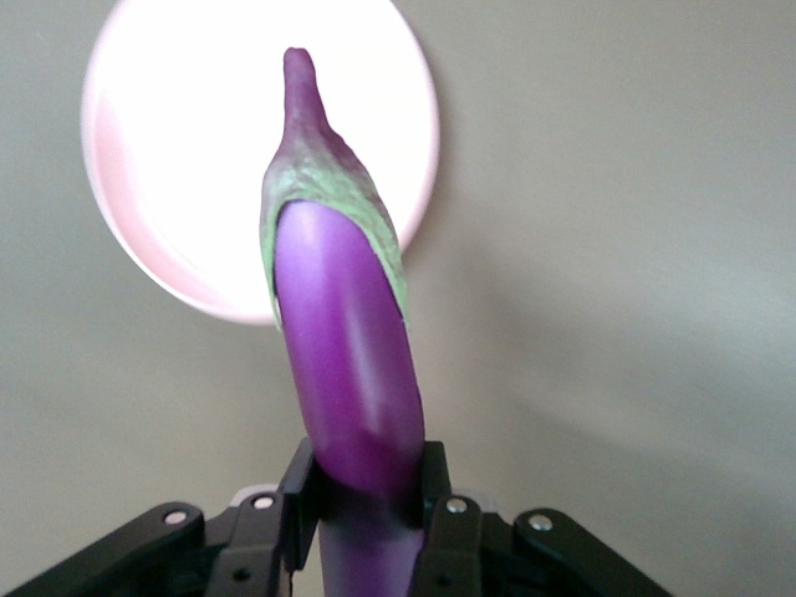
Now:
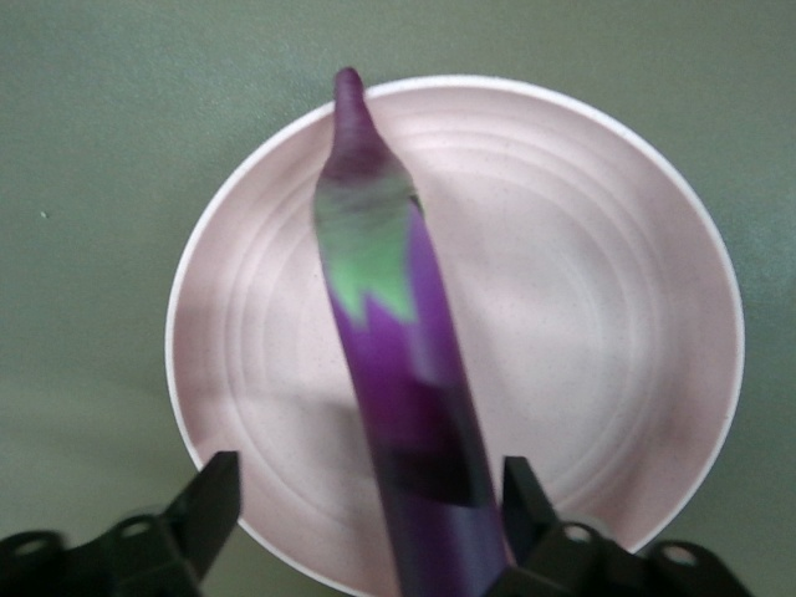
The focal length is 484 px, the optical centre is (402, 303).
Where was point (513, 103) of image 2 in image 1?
out of view
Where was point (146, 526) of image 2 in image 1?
on the gripper
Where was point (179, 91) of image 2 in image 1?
out of view
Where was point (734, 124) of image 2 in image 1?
out of view
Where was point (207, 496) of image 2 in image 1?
on the gripper
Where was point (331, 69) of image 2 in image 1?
out of view
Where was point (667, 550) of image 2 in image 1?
on the gripper
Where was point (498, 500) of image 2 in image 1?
on the gripper
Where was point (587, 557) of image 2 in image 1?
on the gripper
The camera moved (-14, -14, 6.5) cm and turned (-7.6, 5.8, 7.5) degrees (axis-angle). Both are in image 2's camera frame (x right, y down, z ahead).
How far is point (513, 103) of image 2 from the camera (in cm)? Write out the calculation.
Same point in image 1: out of view, so can't triangulate
Depth ≈ 14.7 cm
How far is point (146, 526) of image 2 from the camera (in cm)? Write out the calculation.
Same point in image 1: it moves with the camera, so can't triangulate
Depth ≈ 10.7 cm
